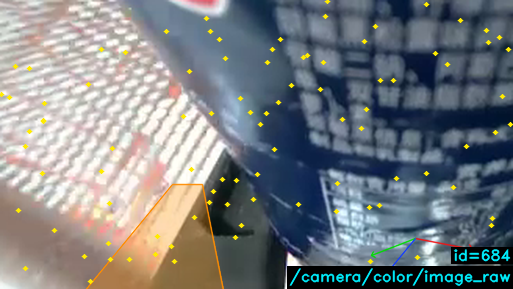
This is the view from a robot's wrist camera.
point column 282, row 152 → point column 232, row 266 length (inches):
1.2
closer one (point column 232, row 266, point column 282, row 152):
point column 282, row 152
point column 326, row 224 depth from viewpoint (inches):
2.5
